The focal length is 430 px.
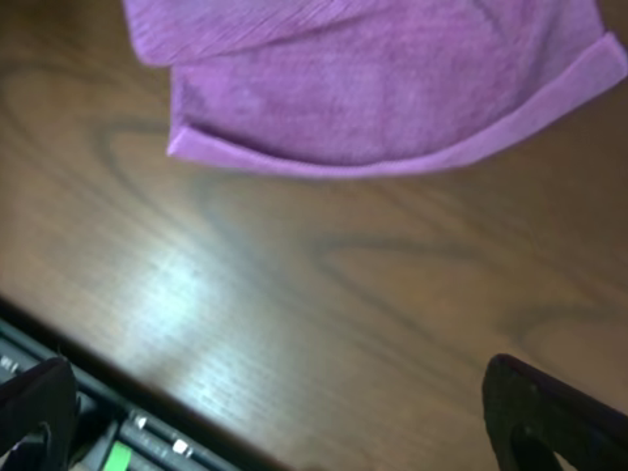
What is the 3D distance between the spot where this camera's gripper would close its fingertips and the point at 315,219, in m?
0.211

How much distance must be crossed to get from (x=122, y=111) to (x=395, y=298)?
246 mm

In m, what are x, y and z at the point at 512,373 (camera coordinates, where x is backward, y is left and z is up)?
(-0.088, -0.039, -0.028)

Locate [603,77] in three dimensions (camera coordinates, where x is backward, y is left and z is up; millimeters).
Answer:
(-262, -168, 92)

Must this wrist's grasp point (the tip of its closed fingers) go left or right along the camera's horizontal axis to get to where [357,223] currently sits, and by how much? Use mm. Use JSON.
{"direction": "right", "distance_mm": 39}

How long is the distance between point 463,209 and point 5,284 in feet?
1.196

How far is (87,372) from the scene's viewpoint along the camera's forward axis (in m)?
0.316

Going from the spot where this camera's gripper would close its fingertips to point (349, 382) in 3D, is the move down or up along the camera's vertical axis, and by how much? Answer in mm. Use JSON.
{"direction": "down", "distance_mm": 69}

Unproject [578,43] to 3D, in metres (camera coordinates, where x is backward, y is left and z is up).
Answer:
(-0.275, -0.162, 0.118)

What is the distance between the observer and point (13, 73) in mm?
324

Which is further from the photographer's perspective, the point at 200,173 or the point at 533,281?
the point at 200,173

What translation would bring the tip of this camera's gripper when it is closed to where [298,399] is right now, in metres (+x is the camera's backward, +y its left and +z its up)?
(-0.212, 0.002, -0.084)

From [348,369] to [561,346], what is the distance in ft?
0.447

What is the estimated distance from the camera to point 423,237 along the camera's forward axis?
292mm

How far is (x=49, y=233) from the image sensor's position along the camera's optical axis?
0.326 m

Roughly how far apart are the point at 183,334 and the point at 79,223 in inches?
4.85

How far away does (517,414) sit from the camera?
0.282 ft

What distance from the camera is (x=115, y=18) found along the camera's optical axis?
31.2cm

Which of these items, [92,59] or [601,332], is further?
[92,59]

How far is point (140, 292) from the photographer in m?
0.318

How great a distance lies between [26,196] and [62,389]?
12.27 inches

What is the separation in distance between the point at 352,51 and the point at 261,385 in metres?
0.245

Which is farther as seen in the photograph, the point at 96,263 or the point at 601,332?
the point at 96,263

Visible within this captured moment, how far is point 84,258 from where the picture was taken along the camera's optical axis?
12.72 inches

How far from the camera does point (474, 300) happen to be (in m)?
0.290
